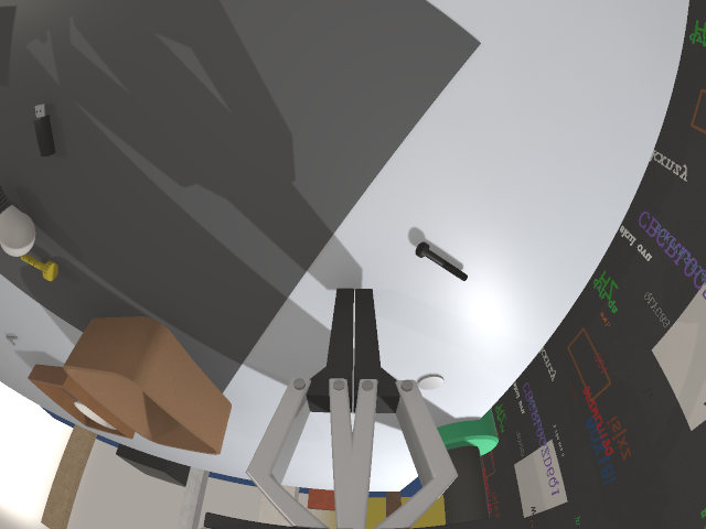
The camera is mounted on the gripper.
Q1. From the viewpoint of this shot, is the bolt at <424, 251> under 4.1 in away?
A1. no

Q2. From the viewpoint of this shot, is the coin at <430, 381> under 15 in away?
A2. yes

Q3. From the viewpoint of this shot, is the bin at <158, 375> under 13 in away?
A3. yes

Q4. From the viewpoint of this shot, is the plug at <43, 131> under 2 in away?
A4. no

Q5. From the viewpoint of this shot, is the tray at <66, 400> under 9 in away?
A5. no

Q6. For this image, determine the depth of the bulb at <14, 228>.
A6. 121 mm

